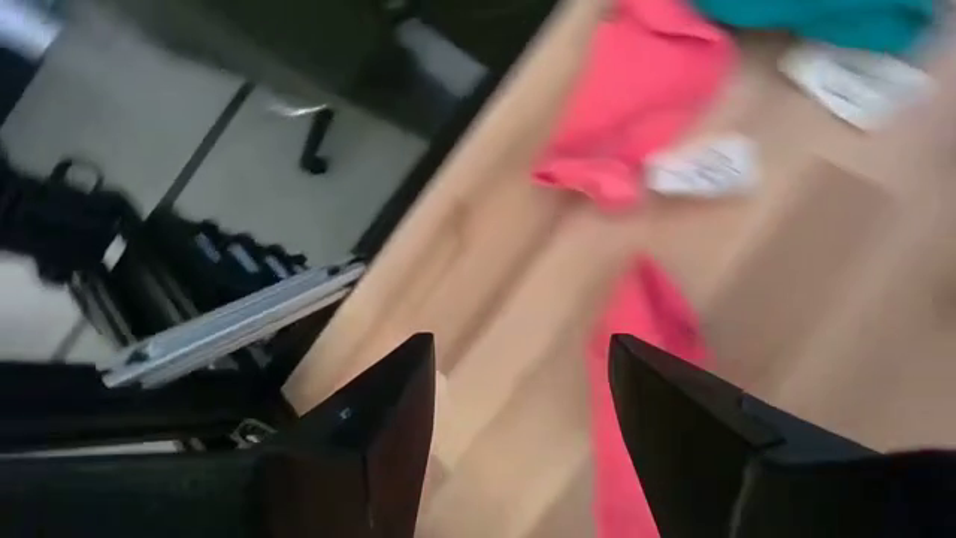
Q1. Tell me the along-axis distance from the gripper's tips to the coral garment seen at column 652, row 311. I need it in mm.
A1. approx. 111 mm

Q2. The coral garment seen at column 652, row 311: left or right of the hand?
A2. right

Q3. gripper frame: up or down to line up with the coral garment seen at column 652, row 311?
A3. down

